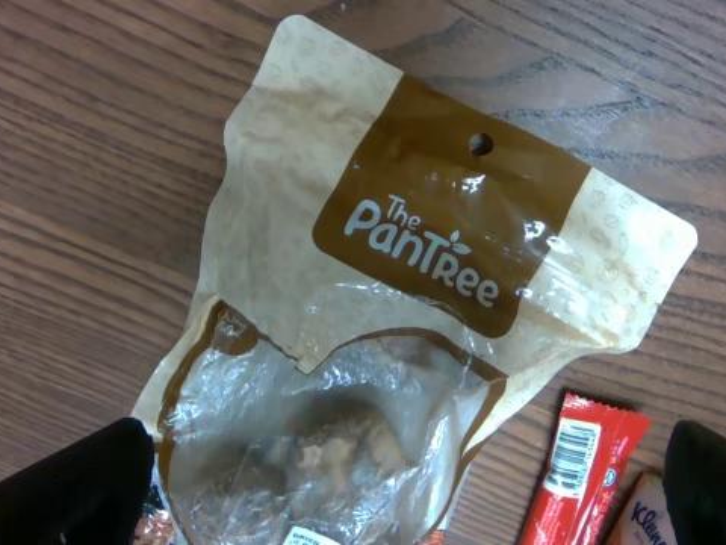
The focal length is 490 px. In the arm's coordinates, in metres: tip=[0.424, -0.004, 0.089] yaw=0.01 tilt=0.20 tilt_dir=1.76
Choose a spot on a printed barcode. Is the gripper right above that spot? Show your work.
Printed barcode: at (577, 439)
Spot straight below the gripper: (406, 325)
Error right in the image ≈ 0.066 m
Error up in the image ≈ -0.054 m
Image right, in the arm's axes = (cos(yaw), sin(yaw)) = (cos(0.01), sin(0.01)) = (1.000, 0.010)
Image up, in the arm's axes = (-sin(yaw), cos(yaw)) = (-0.010, 1.000)
Move = error right * image right + error up * image up = 0.066 * (1.000, 0.010) + (-0.054) * (-0.010, 1.000) = (0.067, -0.053) m
New position = tip + move = (0.424, -0.004) + (0.067, -0.053) = (0.491, -0.057) m
Length of the move = sqrt(0.067^2 + (-0.053)^2) = 0.085 m
Lined up (within 0.02 m)? 0.085 >= 0.02, so no
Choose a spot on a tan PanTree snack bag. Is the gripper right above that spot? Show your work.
Tan PanTree snack bag: at (433, 259)
Spot straight below the gripper: (406, 325)
Error right in the image ≈ 0.008 m
Error up in the image ≈ 0.022 m
Image right, in the arm's axes = (cos(yaw), sin(yaw)) = (cos(0.01), sin(0.01)) = (1.000, 0.010)
Image up, in the arm's axes = (-sin(yaw), cos(yaw)) = (-0.010, 1.000)
Move = error right * image right + error up * image up = 0.008 * (1.000, 0.010) + 0.022 * (-0.010, 1.000) = (0.008, 0.022) m
New position = tip + move = (0.424, -0.004) + (0.008, 0.022) = (0.432, 0.018) m
Length of the move = sqrt(0.008^2 + 0.022^2) = 0.023 m
Lined up (within 0.02 m)? 0.023 >= 0.02, so no
